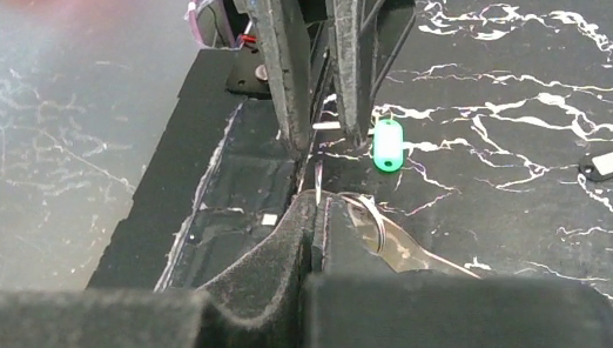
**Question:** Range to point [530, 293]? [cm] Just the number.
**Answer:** 3

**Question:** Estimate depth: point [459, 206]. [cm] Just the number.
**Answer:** 35

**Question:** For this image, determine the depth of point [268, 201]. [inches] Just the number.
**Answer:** 15

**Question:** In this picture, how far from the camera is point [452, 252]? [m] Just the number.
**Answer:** 0.34

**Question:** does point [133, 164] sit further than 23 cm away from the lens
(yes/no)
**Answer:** Yes

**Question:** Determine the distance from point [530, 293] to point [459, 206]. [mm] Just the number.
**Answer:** 334

